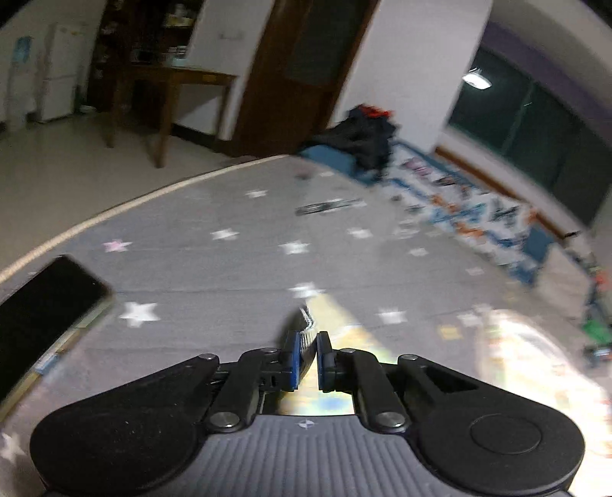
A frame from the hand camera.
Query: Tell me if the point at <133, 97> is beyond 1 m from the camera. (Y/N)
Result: Y
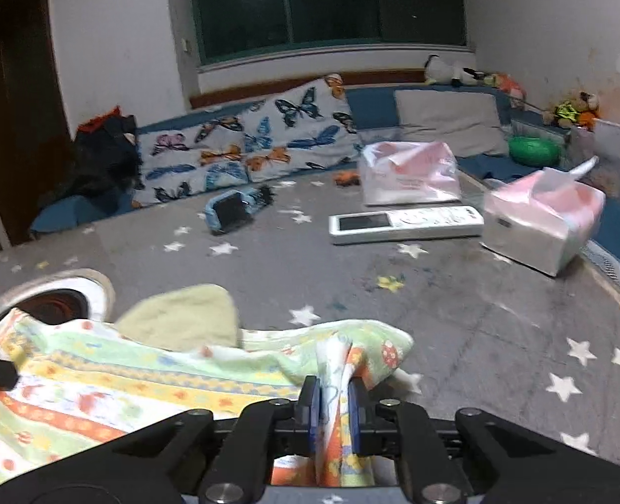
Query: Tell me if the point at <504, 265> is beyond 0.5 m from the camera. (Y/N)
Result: N
